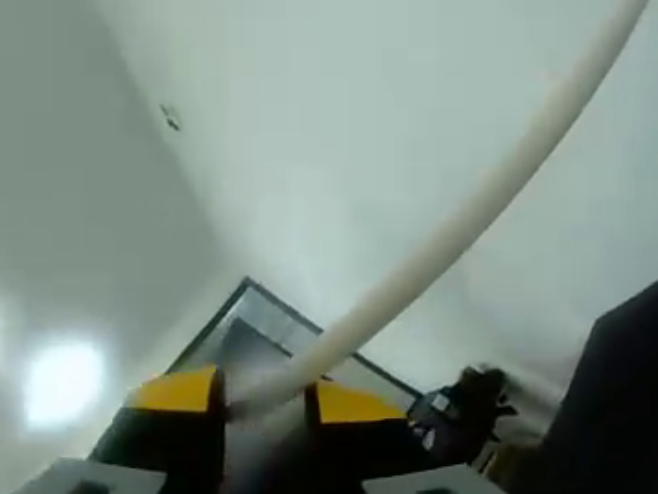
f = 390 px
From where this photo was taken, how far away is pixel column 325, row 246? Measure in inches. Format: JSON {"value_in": 61.4}
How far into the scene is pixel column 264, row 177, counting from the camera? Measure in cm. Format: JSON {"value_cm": 139.9}
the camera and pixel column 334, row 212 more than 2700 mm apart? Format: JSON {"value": false}
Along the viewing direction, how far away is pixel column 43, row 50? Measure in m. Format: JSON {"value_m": 0.976}
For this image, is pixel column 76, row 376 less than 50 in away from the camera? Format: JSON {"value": false}
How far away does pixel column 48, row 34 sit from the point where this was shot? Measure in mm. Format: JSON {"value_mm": 958}
